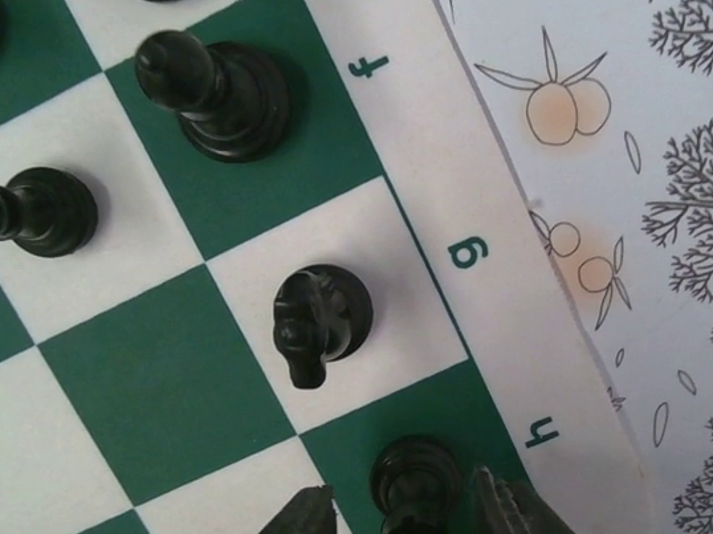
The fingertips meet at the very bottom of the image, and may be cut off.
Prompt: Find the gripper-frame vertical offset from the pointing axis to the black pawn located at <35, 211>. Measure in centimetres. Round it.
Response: up by 5

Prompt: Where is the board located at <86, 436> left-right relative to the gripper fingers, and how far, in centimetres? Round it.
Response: left by 7

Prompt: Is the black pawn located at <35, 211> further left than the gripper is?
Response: Yep

